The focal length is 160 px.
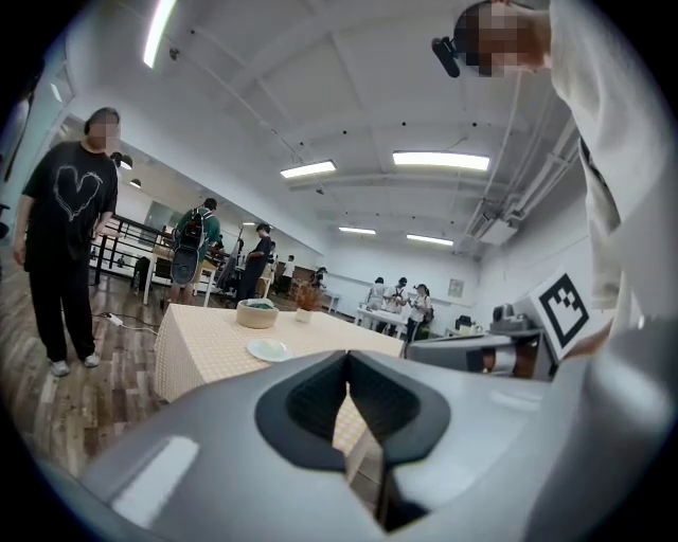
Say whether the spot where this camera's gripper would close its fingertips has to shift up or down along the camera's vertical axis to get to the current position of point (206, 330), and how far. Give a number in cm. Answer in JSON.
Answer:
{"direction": "down", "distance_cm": 15.1}

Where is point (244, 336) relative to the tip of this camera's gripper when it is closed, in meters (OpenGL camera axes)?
(-0.372, -0.188, -0.405)

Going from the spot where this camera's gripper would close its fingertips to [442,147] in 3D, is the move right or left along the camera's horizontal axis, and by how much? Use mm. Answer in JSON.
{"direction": "right", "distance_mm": 1664}

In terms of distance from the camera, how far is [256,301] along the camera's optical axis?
677 millimetres

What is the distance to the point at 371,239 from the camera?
5534 mm

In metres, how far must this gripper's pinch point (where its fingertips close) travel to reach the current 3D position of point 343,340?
0.82

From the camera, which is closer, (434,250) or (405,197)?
(405,197)

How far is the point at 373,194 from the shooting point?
3.67 m

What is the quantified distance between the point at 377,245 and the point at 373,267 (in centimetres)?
80.6

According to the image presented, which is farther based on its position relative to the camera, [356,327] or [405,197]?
[405,197]

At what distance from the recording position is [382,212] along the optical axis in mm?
4278

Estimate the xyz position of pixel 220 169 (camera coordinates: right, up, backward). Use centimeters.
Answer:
(-250.9, 210.0, -250.3)

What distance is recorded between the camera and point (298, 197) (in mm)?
4495

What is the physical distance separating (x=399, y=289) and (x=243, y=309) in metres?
3.15

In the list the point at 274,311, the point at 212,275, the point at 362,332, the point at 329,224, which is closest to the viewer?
the point at 274,311

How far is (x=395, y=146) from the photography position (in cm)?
235.0

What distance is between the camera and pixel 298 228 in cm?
483.3

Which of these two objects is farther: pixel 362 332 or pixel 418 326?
pixel 418 326

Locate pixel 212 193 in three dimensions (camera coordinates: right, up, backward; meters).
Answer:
(-2.873, 1.731, -2.754)

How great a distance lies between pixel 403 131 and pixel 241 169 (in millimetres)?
3355

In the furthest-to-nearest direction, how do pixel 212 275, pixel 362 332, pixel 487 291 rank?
pixel 487 291
pixel 212 275
pixel 362 332

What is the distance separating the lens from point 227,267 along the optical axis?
9.198 ft

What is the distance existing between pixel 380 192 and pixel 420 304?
9.075ft

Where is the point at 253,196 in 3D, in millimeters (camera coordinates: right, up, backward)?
(-2132, 1806, -3356)

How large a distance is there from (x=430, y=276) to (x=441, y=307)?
3.357ft

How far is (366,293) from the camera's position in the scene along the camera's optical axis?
17.124 feet

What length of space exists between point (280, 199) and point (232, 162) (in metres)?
1.57
